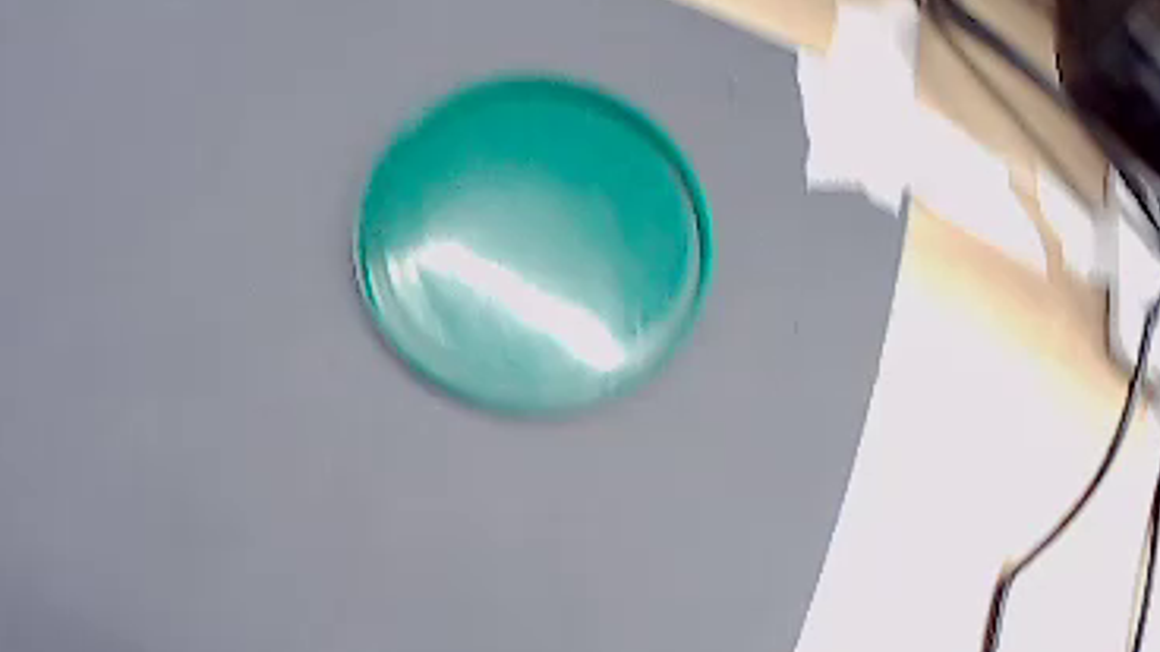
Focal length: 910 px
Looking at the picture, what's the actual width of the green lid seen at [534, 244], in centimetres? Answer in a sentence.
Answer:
The width across the green lid seen at [534, 244] works out to 8.6 centimetres.
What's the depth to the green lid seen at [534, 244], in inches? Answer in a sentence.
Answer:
Relative to the camera, the green lid seen at [534, 244] sits at a depth of 8.4 inches.
